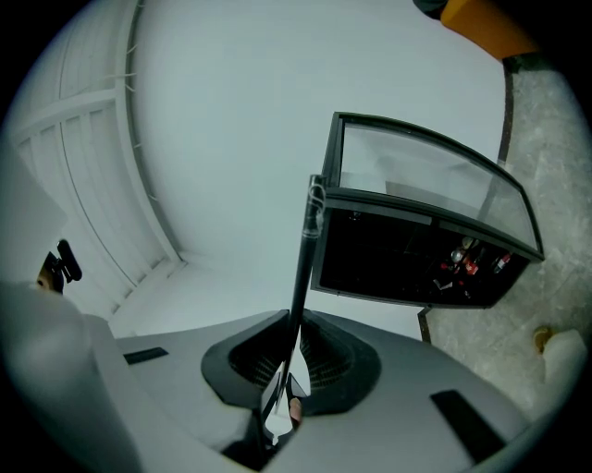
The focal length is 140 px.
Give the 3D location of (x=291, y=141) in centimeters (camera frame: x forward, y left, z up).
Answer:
(54.1, 1.6, 42.5)

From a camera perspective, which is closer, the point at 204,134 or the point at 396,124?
the point at 396,124

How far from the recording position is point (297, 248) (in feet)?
2.944

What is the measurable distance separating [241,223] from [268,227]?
7.88 inches

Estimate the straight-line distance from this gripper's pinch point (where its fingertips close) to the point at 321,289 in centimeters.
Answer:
41.8

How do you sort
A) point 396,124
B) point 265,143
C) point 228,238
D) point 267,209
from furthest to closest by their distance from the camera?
point 228,238
point 267,209
point 265,143
point 396,124

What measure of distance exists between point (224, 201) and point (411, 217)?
3.097 ft

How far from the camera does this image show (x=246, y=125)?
53.2 cm

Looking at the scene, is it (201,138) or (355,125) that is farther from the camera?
(201,138)

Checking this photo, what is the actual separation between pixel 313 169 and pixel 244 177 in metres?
0.376

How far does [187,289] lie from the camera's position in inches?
45.65

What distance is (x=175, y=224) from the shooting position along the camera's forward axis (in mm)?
1166

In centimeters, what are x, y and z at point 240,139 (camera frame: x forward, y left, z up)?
(58.1, 27.0, 48.8)

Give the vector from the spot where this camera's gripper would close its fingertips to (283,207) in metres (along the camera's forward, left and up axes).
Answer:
(0.647, 0.059, 0.223)

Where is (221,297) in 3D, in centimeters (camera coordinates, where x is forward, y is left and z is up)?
(110.3, 65.9, -53.3)

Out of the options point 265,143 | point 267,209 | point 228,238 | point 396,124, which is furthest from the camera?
point 228,238

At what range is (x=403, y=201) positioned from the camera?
0.228 meters

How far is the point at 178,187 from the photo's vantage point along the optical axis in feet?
2.852

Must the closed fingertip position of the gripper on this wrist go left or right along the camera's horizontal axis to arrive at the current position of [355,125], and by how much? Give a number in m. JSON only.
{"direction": "right", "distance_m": 0.210}

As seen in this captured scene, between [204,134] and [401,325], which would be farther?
[401,325]

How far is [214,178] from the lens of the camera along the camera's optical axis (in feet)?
2.467

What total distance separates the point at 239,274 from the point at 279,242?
69.2 centimetres

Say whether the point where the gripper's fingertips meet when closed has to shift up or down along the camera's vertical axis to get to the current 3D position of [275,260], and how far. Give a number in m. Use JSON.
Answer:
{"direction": "down", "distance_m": 0.117}

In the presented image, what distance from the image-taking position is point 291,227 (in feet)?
2.684

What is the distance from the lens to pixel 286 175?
642 millimetres

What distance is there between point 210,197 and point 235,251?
47.1cm

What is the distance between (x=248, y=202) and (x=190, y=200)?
562mm
